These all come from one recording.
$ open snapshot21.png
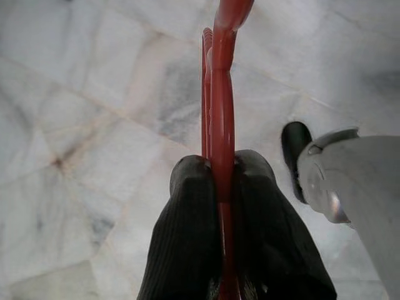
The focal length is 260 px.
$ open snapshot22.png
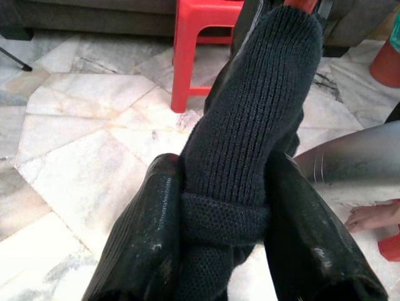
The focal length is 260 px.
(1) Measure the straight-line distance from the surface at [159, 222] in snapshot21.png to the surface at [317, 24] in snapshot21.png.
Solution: It comes to 672 millimetres.
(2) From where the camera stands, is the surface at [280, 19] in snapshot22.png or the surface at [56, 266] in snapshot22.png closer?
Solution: The surface at [280, 19] in snapshot22.png is in front.
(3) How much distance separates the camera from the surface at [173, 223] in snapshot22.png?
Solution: Approximately 63 millimetres.
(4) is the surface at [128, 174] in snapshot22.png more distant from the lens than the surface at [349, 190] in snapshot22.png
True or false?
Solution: true
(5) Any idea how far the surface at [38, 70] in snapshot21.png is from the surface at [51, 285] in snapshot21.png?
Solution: Roughly 737 millimetres in a straight line.
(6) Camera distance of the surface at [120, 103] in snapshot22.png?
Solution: I'd estimate 1056 millimetres.
